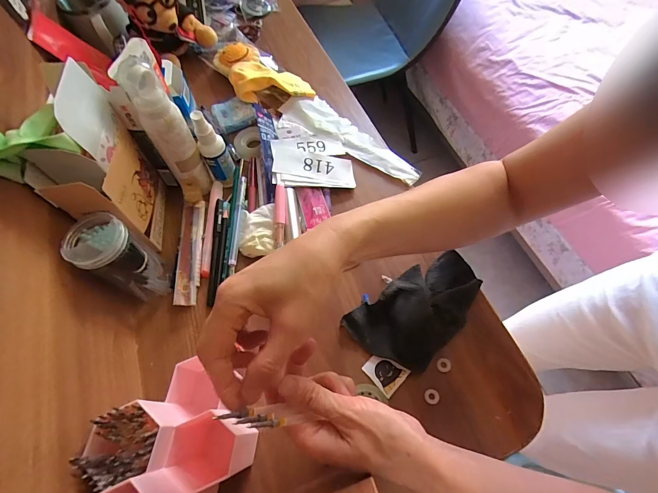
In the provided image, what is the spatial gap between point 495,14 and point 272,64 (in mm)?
1051

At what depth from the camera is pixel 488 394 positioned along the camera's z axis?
347mm

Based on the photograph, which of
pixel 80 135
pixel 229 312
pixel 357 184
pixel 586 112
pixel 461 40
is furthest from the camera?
pixel 461 40

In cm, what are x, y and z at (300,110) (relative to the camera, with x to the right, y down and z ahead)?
(-4.6, -21.9, 53.5)

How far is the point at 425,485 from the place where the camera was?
0.219m

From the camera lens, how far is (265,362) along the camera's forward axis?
0.694ft

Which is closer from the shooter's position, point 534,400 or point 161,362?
point 534,400

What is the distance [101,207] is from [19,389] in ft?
0.624

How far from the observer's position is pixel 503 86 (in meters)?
1.060

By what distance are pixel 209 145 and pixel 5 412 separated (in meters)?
0.322

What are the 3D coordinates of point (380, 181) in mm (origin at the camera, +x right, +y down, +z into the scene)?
(73, -93, 473)

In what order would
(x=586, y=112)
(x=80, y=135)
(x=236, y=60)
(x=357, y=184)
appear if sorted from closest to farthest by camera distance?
1. (x=586, y=112)
2. (x=80, y=135)
3. (x=357, y=184)
4. (x=236, y=60)

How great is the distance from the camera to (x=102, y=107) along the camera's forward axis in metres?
0.352

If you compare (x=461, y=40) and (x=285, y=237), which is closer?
(x=285, y=237)

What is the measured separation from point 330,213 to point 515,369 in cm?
28.4

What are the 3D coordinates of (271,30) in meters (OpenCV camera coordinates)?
(-0.119, -0.443, 0.682)

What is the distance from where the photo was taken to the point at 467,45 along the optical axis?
46.69 inches

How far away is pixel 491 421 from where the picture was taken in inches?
13.20

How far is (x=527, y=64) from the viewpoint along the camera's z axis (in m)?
1.056

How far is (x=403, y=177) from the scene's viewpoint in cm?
47.5

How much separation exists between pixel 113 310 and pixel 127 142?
0.197m

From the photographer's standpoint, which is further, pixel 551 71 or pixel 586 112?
pixel 551 71

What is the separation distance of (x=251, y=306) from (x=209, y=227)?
0.828ft
